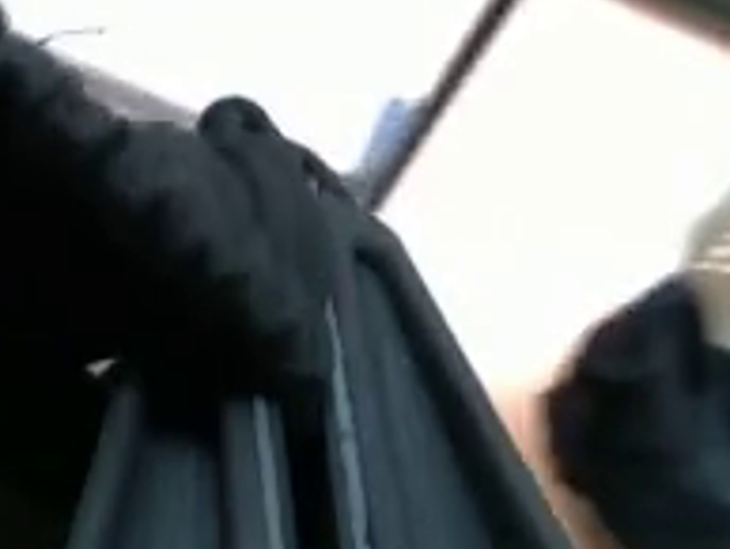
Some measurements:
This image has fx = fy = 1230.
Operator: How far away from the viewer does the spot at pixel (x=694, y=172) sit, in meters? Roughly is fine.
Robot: 1.4 m
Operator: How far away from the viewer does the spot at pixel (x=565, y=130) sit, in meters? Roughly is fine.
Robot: 1.3 m
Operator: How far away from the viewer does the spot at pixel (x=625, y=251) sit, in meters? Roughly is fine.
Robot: 1.3 m
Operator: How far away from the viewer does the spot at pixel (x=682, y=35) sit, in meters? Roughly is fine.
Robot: 1.4 m
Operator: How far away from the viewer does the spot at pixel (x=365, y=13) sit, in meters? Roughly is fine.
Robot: 1.3 m
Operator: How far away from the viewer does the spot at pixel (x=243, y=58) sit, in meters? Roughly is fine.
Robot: 1.3 m
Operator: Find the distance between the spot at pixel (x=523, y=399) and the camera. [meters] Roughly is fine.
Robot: 1.3 m
